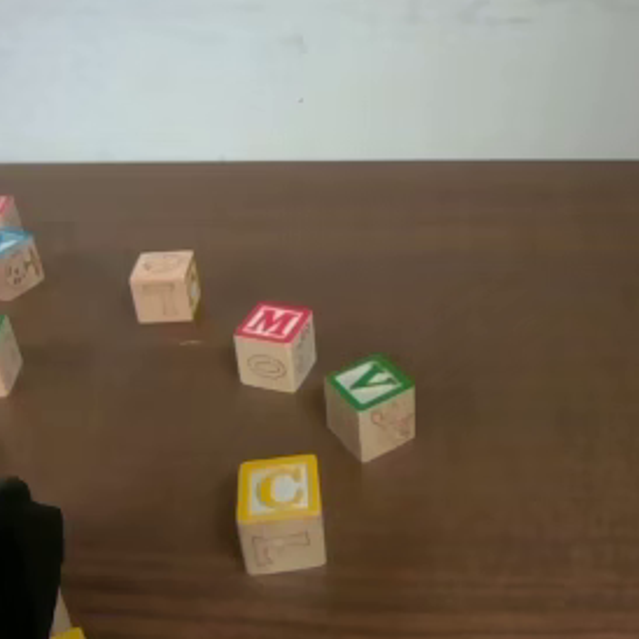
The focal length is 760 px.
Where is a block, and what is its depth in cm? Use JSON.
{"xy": [278, 334], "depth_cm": 36.8}
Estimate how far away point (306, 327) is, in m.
0.378
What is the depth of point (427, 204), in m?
0.561
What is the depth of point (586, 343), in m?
0.412
